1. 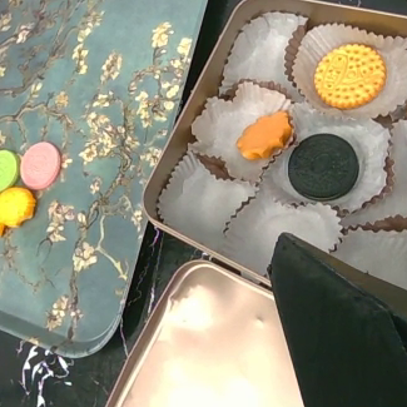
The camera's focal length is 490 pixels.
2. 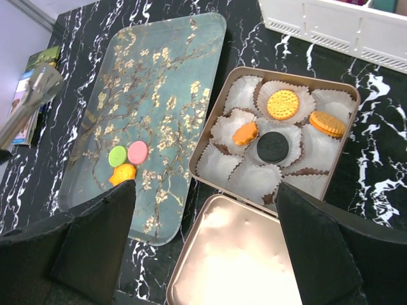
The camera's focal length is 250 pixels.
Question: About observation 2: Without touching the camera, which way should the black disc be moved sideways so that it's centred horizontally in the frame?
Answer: Left.

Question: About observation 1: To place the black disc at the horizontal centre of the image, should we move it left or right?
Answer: Left.

